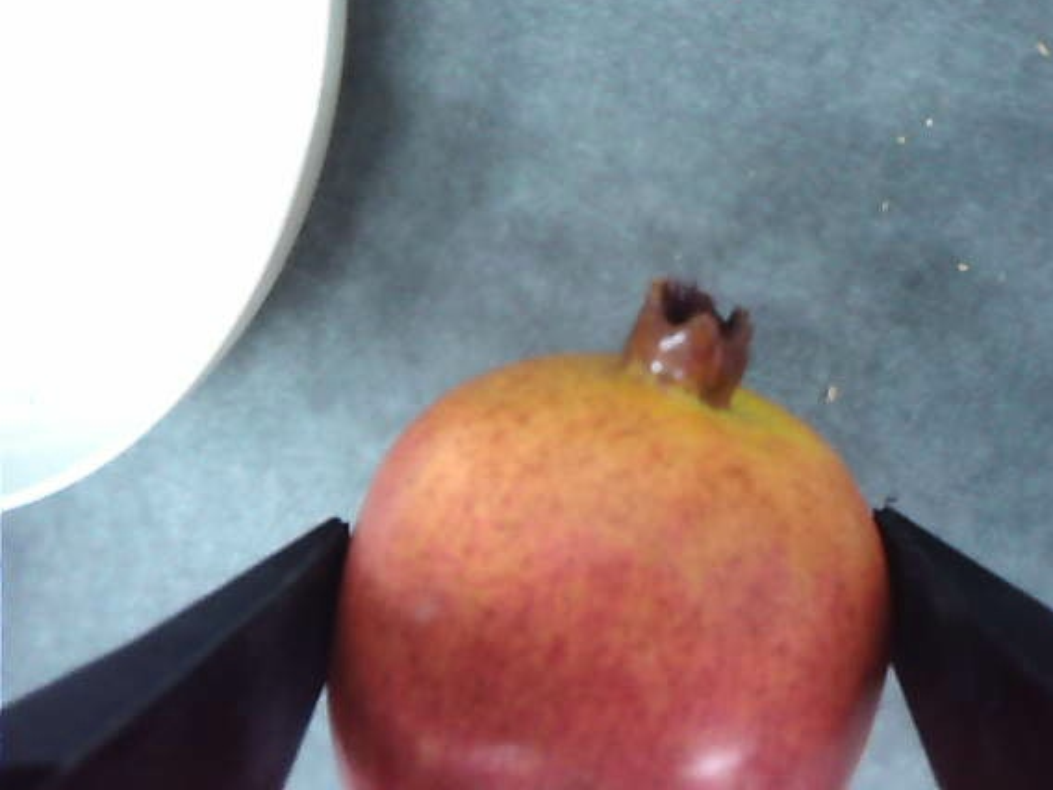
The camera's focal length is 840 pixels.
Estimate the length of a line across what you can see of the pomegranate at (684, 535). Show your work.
Physical size ≈ 6.3 cm
Edges: (355, 535), (877, 535)
Size in the image = 877 - 355 = 522 px
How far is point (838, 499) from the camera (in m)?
0.100
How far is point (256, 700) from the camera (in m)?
0.083
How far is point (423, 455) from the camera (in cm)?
10.1
